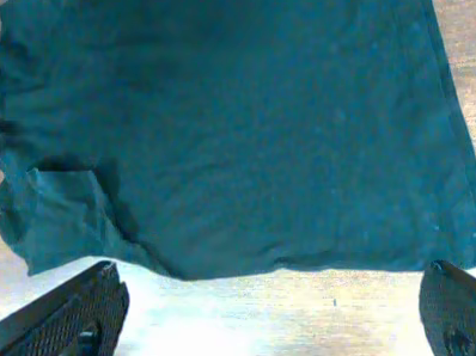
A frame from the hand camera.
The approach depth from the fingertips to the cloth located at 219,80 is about 319 millimetres.
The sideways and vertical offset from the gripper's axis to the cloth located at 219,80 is 55 millimetres left and 40 millimetres down.
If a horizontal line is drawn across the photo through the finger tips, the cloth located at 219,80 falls above it.
